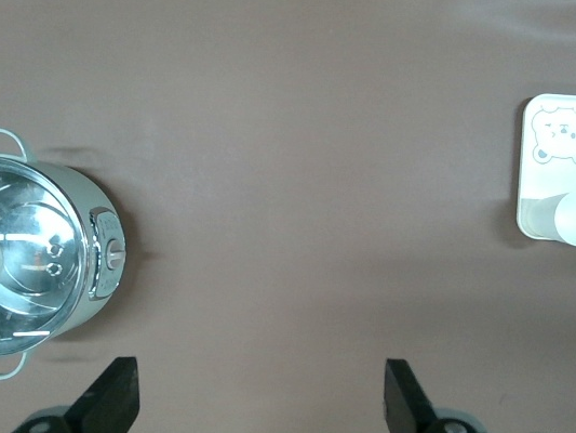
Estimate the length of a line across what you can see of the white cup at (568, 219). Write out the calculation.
True span ≈ 6.8 cm
Opposite edges: (568, 193), (568, 244)
Apparent span = 244 − 193 = 51 px
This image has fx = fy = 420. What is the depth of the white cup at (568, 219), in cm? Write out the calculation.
Depth = focal length × true span / apparent span = 420 × 6.8 / 51 = 56.0 cm
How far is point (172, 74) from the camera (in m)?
0.63
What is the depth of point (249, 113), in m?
0.63
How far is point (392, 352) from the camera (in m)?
0.65
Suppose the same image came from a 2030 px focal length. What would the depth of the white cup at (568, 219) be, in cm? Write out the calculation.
Depth = focal length × true span / apparent span = 2030 × 6.8 / 51 = 270.7 cm
